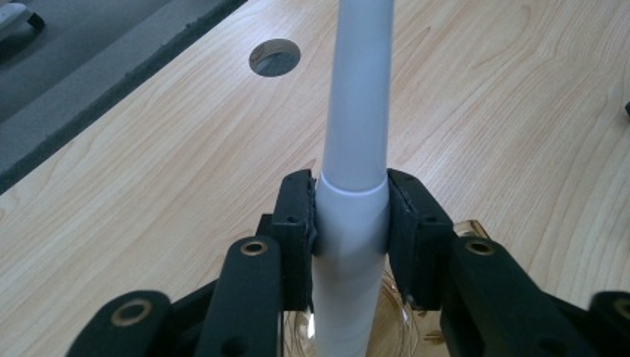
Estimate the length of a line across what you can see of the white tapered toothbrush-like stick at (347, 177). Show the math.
Physical size ≈ 1.9 cm
Opposite edges: (320, 177), (387, 179)
Apparent size = √((387 − 320)² + (179 − 177)²) = 67 px
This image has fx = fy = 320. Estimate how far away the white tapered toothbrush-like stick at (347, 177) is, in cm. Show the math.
Depth = focal length × physical size ÷ apparent size = 320 × 1.9 ÷ 67 = 9.1 cm
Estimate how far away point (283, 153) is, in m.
0.26
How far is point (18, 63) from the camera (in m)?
1.25
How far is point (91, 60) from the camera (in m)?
1.22
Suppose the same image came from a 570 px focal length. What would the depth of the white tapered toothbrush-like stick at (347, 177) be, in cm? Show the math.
Depth = focal length × physical size ÷ apparent size = 570 × 1.9 ÷ 67 = 16.2 cm
